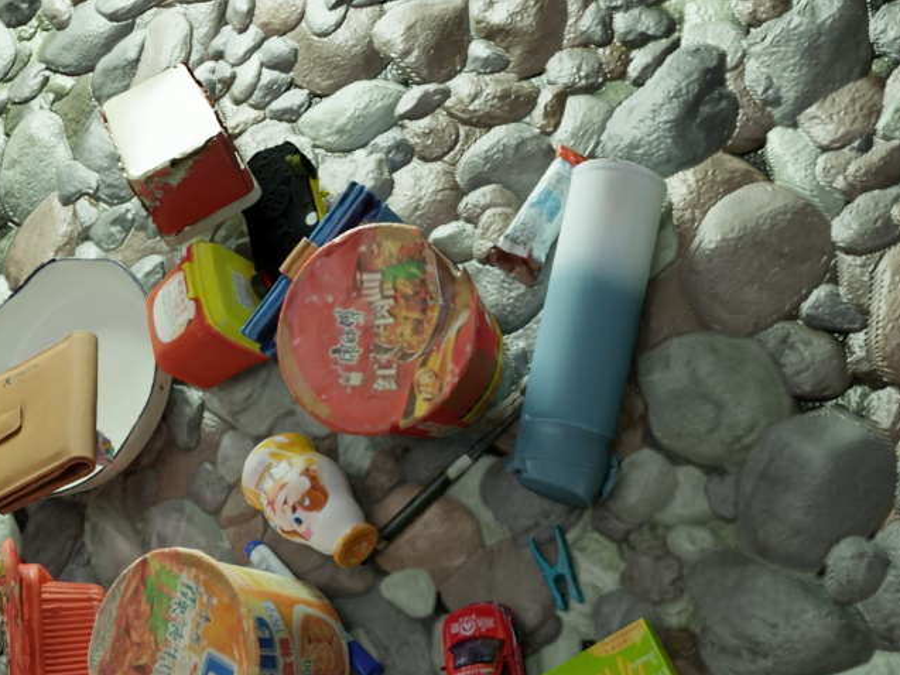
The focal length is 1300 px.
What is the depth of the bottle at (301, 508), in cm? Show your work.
Edges: (254, 446), (367, 559)
Real size ~ 11.0 cm
Apparent size = sqrt((367 - 254)**2 + (559 - 446)**2) = 160 px
Distance = focal length * real size / apparent size = 1300 * 11.0 / 160 = 89.4 cm
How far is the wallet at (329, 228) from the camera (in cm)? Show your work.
Edges: (378, 198), (246, 338)
Real size ~ 13.5 cm
Apparent size = sqrt((378 - 246)**2 + (338 - 198)**2) = 192 px
Distance = focal length * real size / apparent size = 1300 * 13.5 / 192 = 91.4 cm
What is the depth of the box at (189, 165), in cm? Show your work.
Edges: (134, 85), (214, 227)
Real size ~ 12.6 cm
Apparent size = sqrt((214 - 134)**2 + (227 - 85)**2) = 163 px
Distance = focal length * real size / apparent size = 1300 * 12.6 / 163 = 100.5 cm
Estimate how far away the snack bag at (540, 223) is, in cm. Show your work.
Edges: (577, 152), (507, 273)
Real size ~ 9.7 cm
Apparent size = sqrt((577 - 507)**2 + (273 - 152)**2) = 140 px
Distance = focal length * real size / apparent size = 1300 * 9.7 / 140 = 90.1 cm
